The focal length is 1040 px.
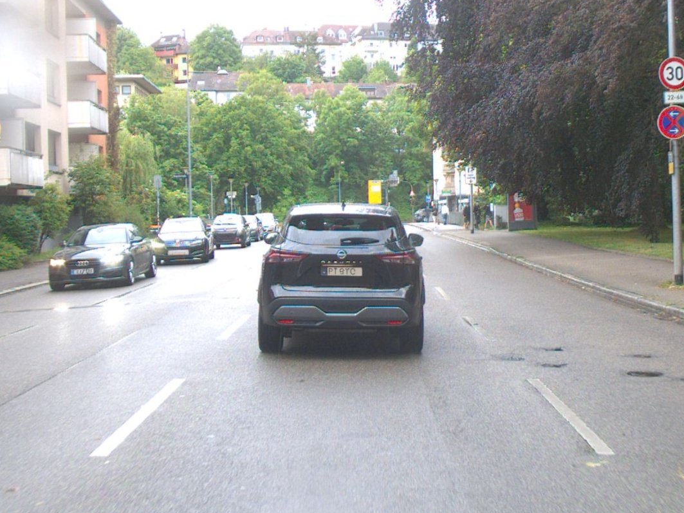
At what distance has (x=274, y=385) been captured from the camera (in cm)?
948

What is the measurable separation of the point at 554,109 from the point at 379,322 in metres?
24.9

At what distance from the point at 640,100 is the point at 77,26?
85.0ft

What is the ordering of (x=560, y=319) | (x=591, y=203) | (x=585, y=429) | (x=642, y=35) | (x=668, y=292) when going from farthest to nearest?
(x=591, y=203), (x=642, y=35), (x=668, y=292), (x=560, y=319), (x=585, y=429)

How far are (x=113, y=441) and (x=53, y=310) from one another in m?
11.9

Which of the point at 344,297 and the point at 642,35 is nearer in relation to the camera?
the point at 344,297

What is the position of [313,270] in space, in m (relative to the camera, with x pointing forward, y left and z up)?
(10.62, 0.29, -0.14)

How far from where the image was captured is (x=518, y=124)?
35337 millimetres

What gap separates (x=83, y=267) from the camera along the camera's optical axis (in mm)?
24233

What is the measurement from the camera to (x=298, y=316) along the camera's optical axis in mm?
10589

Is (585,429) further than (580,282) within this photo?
No

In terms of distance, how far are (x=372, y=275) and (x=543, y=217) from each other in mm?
51391

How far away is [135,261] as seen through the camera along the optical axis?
2529 cm

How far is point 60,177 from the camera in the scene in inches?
1747

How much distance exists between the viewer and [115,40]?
2210 inches

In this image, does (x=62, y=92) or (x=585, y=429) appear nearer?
(x=585, y=429)

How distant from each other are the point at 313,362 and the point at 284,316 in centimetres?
60

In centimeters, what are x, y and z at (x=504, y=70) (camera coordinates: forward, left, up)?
(3892, -615, 672)

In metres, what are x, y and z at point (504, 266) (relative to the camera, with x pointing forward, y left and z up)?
(29.60, -4.64, -0.26)

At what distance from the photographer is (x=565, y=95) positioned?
3220 cm

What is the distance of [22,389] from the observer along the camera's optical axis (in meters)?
9.56

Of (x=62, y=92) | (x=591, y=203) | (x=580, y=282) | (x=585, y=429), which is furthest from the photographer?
(x=591, y=203)

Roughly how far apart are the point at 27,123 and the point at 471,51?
19159 millimetres
